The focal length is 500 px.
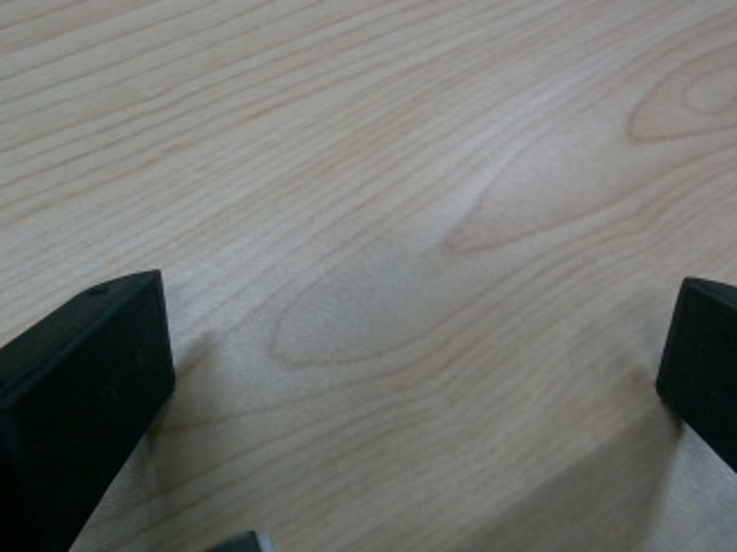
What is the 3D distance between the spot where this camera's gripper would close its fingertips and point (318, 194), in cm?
3.4

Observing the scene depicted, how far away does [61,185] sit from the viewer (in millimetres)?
116

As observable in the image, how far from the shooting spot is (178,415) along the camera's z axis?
94 millimetres

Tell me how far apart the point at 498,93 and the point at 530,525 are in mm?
100

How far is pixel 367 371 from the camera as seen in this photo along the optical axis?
0.319ft

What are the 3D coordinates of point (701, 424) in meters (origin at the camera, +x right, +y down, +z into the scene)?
(0.052, 0.023, 0.077)

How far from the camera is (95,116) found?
125 millimetres

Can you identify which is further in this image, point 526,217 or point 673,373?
point 526,217

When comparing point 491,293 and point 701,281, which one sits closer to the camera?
point 701,281

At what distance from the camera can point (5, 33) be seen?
0.454ft

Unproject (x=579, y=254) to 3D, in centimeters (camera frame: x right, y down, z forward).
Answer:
(4.6, -0.5, 10.8)

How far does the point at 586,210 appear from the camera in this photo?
0.113 m

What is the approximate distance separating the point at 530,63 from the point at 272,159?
7.4cm

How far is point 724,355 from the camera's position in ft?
0.240

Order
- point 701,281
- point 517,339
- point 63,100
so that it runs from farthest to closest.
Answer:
point 63,100, point 517,339, point 701,281

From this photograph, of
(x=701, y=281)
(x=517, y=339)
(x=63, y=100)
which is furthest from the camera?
(x=63, y=100)

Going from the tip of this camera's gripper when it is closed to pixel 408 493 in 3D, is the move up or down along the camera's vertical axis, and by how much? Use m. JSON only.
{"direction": "down", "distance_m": 0.031}

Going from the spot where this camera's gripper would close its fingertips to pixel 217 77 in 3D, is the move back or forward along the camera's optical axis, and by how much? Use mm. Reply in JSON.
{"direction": "forward", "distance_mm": 18}

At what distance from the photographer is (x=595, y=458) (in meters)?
0.090

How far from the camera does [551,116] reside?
0.125 metres

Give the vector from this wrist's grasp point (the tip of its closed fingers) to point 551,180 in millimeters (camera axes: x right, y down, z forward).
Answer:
(33, -30, 3)

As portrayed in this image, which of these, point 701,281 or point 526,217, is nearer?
point 701,281

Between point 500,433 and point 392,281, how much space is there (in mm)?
37

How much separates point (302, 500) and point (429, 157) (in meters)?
0.079

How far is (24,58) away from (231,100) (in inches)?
2.36

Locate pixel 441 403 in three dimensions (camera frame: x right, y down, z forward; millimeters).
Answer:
(14, 24, 95)

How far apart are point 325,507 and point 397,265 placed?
1.93 inches
